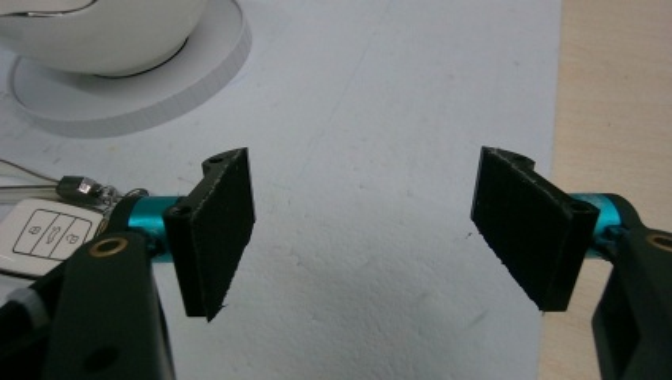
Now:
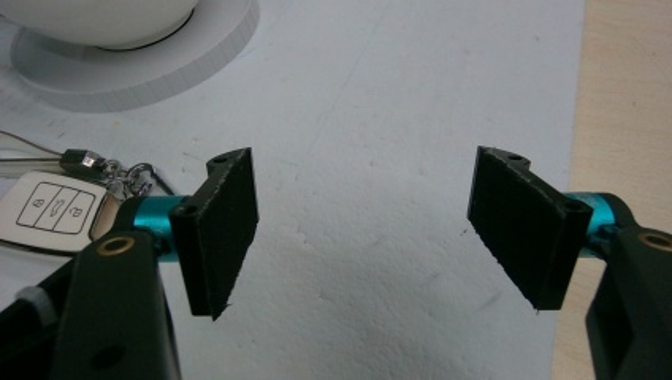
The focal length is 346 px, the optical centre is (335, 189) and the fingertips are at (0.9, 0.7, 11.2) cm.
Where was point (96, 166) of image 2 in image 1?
[92, 192]
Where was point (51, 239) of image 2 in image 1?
[47, 266]
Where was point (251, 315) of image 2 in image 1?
[246, 338]
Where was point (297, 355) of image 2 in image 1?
[291, 377]
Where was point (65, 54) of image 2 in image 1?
[61, 82]
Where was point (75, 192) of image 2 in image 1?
[71, 219]
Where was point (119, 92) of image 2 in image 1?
[115, 118]
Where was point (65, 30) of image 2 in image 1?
[63, 61]
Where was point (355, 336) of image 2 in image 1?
[348, 356]
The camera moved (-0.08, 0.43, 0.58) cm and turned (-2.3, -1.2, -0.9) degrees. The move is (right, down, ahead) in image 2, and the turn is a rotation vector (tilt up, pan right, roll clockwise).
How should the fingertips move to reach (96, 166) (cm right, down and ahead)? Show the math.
Match in image 1: (92, 192)
Lens distortion: small
Without the rotation = (92, 192) rotated by (2.3, 1.2, 0.9) degrees = (103, 174)
Parallax in y = 174 - 166 = 8 px, too small to triangulate
Depth ~ 16.9 cm
Right of the camera = (x - centre x) * depth / focal length = (96 - 335) * 16.9 / 346 = -11.7 cm
Down from the camera = (y - centre y) * depth / focal length = (166 - 189) * 16.9 / 346 = -1.1 cm
Offset = (right, down, depth) - fingertips = (-11.7, -1.1, 16.9) - (0.9, 0.7, 11.2) = (-12.6, -1.8, 5.7) cm
Between the fingers? no
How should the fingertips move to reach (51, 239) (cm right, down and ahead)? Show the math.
Match in image 1: (47, 266)
Lens distortion: small
Without the rotation = (47, 266) rotated by (2.3, 1.2, 0.9) degrees = (60, 246)
Parallax in x = 60 - 51 = 9 px, too small to triangulate
Depth ~ 14.4 cm
Right of the camera ~ -12.0 cm
Down from the camera ~ 2.1 cm
Offset = (right, down, depth) - fingertips = (-12.0, 2.1, 14.4) - (0.9, 0.7, 11.2) = (-12.9, 1.4, 3.2) cm
Between the fingers? no
